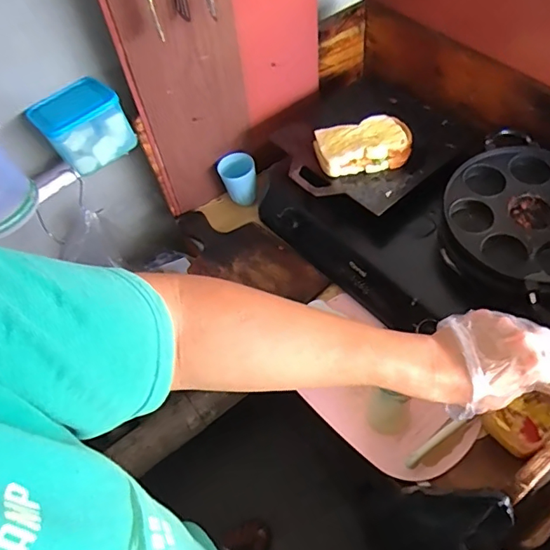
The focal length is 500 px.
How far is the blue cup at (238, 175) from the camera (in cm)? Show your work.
Edge pixels: (239, 151), (239, 205)
Real size ≈ 11.4 cm
Size in the image = 205 - 151 = 54 px
Depth = focal length · real size / size in the image = 500 · 11.4 / 54 = 105.6 cm
